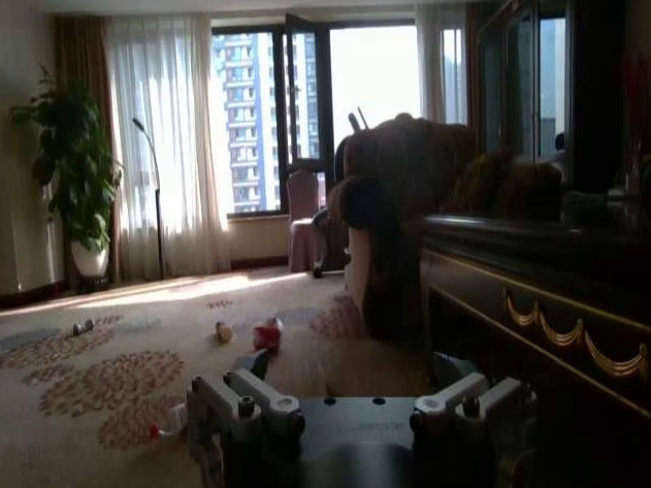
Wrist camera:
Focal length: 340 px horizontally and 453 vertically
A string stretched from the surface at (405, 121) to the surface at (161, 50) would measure 3.2 meters.
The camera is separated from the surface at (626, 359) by 0.5 meters.
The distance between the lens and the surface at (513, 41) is 3.6 meters.
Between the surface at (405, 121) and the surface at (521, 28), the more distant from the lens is the surface at (521, 28).
